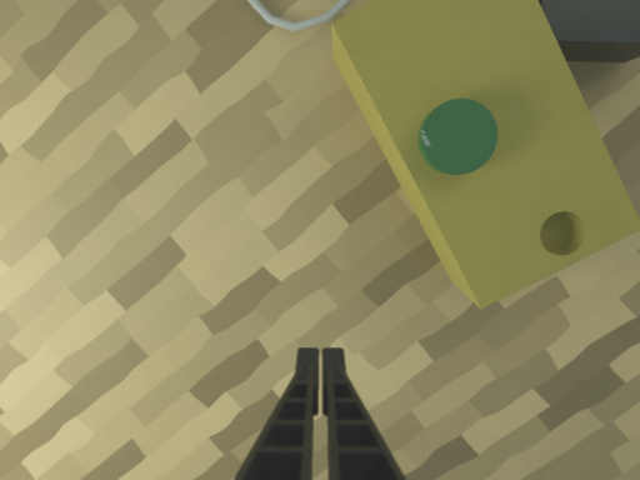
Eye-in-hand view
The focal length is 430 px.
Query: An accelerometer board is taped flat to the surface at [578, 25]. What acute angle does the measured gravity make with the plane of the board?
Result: 90 deg.
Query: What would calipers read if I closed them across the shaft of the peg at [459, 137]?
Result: 40 mm.
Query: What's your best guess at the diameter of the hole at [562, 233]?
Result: 25 mm.
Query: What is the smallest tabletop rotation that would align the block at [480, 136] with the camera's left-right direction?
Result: 61 deg.
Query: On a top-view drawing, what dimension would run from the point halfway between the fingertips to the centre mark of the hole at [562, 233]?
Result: 137 mm.
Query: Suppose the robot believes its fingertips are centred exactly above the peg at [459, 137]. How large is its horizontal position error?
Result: 110 mm.
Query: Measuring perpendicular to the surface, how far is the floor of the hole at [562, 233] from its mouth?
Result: 13 mm.
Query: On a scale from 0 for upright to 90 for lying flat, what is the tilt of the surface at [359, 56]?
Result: 89 deg.
